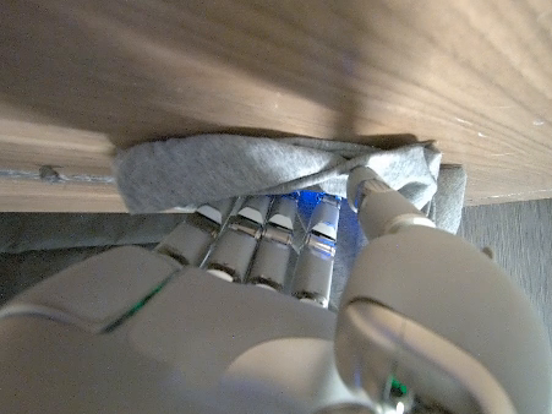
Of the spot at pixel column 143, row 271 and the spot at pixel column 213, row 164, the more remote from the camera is the spot at pixel column 213, row 164.
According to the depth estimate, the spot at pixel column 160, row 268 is 7 centimetres from the camera.
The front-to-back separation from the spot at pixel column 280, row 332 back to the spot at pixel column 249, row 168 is 5 centimetres.
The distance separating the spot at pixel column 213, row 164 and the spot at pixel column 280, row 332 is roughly 7 centimetres.
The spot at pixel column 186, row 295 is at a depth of 6 centimetres.
